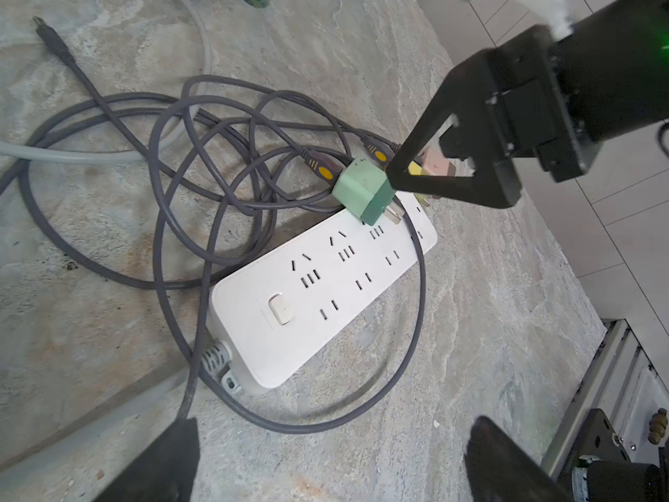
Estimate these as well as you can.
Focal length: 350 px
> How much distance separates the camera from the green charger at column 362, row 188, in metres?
0.285 metres, roughly.
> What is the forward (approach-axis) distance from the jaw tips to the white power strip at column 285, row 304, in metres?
Around 0.123 metres forward.
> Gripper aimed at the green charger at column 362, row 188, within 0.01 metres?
no
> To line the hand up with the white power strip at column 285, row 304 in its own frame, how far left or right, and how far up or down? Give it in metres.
You'd move 0.031 metres left and 0.057 metres down.
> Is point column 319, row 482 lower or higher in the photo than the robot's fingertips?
In the photo, point column 319, row 482 appears lower than the robot's fingertips.
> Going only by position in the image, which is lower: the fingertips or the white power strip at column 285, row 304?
The fingertips are lower in the image.
